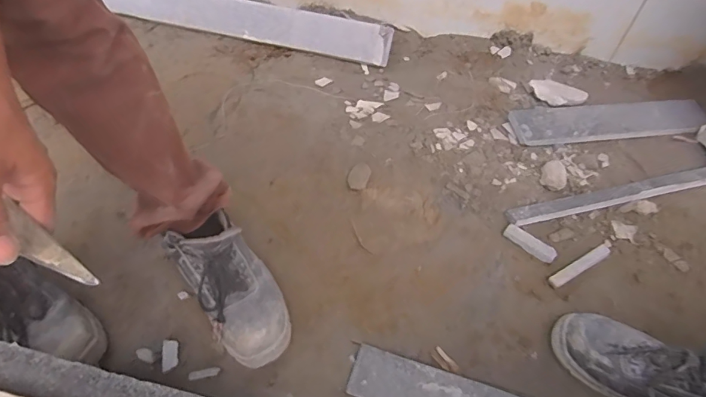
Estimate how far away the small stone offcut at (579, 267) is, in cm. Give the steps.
Endpoints: (550, 284), (611, 245)
Real span: about 12.5 cm
Apparent span = sqrt((611 - 550)^2 + (284 - 245)^2) = 72 px
Focal length: about 440 px
Depth = focal length * real span / apparent span = 440 * 12.5 / 72 = 76.4 cm
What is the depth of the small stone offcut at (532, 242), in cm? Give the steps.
Endpoints: (505, 229), (554, 258)
Real span: about 10.3 cm
Apparent span = sqrt((554 - 505)^2 + (258 - 229)^2) = 57 px
Depth = focal length * real span / apparent span = 440 * 10.3 / 57 = 79.5 cm
